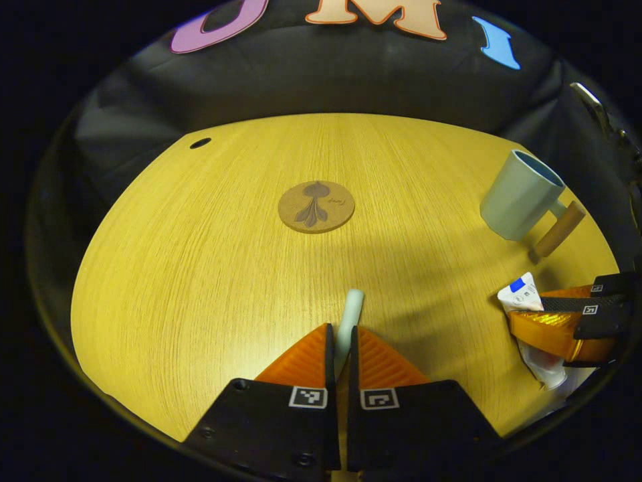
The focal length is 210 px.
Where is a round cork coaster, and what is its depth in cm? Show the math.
Location: (316, 205)
Edge pixels: (278, 207), (354, 207)
Size in the image = 354 - 278 = 76 px
Physical size: about 7.9 cm
Distance from the camera = focal length * physical size / size in the image = 210 * 7.9 / 76 = 21.8 cm
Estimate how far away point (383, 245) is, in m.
0.190
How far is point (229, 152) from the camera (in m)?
0.300
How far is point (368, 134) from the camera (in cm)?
35.7
